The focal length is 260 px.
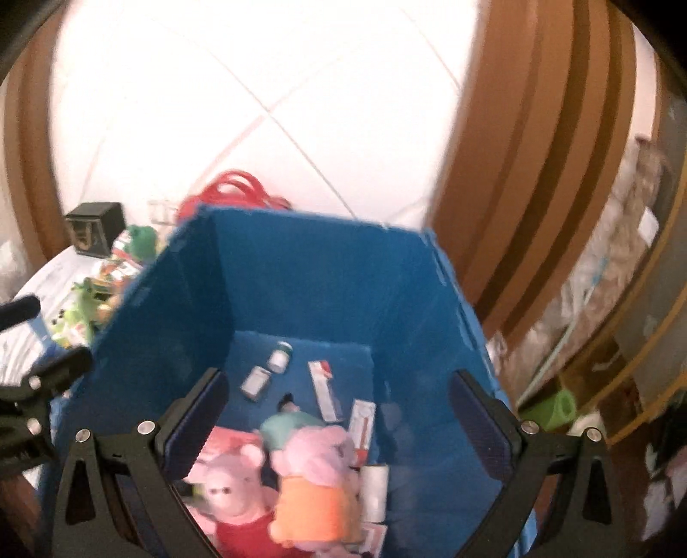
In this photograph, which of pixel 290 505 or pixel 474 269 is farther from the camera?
pixel 474 269

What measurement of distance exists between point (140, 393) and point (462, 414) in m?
0.306

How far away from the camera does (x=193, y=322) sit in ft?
1.193

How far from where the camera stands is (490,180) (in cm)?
50.2

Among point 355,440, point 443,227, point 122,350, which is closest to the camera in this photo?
point 122,350

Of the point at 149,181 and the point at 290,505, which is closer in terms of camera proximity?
the point at 290,505

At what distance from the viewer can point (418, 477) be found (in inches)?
10.20

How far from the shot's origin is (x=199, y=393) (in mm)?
81

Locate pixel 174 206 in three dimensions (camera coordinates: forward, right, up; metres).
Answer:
(0.680, -0.519, 0.267)

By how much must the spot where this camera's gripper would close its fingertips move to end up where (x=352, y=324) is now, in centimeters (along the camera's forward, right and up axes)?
(42.5, 2.4, -3.2)

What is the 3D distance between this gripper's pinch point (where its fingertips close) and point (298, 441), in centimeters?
21.6

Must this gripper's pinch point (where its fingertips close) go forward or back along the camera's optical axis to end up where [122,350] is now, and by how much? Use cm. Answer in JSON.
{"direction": "forward", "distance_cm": 6.6}

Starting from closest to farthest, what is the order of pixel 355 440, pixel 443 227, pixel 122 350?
1. pixel 122 350
2. pixel 355 440
3. pixel 443 227

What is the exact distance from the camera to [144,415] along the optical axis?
0.217 metres

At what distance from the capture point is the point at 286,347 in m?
0.531

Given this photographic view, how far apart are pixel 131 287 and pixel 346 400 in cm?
41.3

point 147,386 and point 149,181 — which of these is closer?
point 147,386

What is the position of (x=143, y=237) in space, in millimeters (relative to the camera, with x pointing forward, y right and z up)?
(596, -565, 157)

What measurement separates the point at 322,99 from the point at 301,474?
2.240 feet

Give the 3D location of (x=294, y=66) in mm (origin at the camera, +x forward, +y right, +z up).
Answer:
(442, -106, 520)

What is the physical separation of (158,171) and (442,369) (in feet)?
3.055

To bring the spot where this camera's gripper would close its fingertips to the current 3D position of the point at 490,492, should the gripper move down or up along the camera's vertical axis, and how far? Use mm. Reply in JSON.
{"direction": "down", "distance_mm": 132}

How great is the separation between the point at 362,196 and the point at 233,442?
0.570 metres

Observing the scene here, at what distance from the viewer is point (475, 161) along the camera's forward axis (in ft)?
1.596

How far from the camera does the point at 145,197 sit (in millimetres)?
705

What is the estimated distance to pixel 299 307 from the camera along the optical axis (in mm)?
519

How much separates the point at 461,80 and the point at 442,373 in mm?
572
